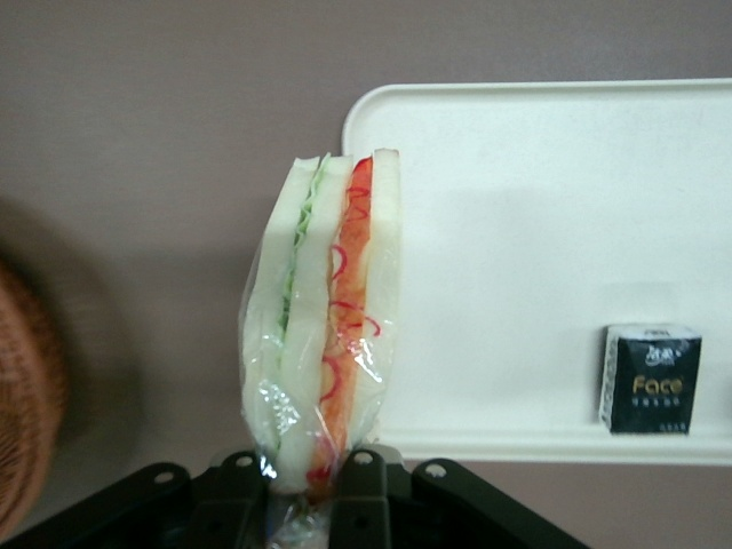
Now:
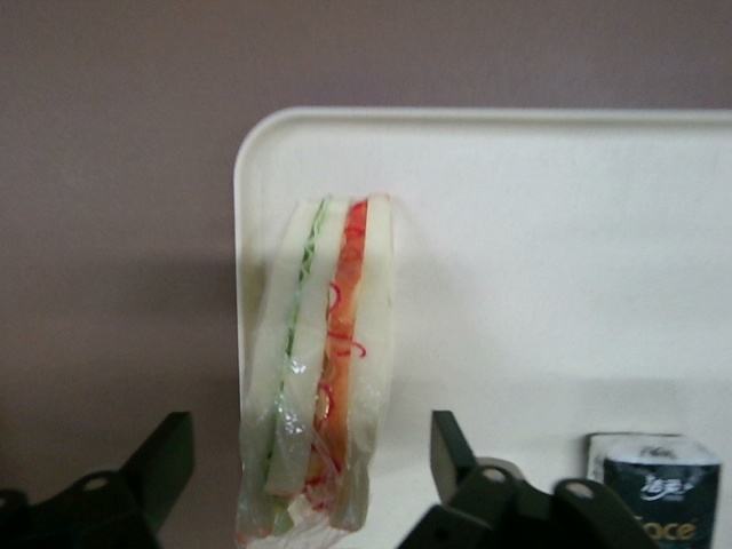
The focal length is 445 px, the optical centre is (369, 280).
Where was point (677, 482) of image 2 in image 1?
[670, 351]
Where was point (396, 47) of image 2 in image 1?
[462, 36]
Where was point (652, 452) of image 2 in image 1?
[653, 332]
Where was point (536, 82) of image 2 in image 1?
[568, 60]
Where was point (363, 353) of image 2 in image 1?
moved
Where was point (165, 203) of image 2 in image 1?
[285, 160]
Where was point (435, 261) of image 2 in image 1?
[492, 198]
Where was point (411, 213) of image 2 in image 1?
[474, 162]
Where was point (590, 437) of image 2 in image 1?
[607, 328]
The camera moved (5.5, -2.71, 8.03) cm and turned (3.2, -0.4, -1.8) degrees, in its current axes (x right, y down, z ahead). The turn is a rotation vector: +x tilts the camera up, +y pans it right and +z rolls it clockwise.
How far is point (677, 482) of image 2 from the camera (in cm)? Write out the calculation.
In image 1: (670, 351)
Lens distortion: small
Corrected for the turn = (670, 351) rotated by (-3.2, 0.4, 1.8) degrees = (675, 387)
Parallax in y = 387 - 482 = -95 px
Pixels from centre = 387 - 280 = 107 px
Depth = (focal length * move down - pixels from centre * move ahead) / parallax = (445 * (-2.71) - 107 * 8.03) / (-95) = (-1205.95 - 859.21) / (-95) = -2065.16 / (-95) = 21.7 cm
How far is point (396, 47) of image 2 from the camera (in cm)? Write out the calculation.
In image 1: (462, 36)
Lens distortion: small
Corrected for the turn = (462, 36) rotated by (-3.2, 0.4, 1.8) degrees = (470, 70)
Parallax in x = 470 - 396 = 74 px
Pixels from centre = 470 - 369 = 101 px
Depth = (focal length * move right - pixels from centre * move ahead) / parallax = (445 * 5.5 - 101 * 8.03) / 74 = (2447.5 - 811.03) / 74 = 1636.47 / 74 = 22.1 cm
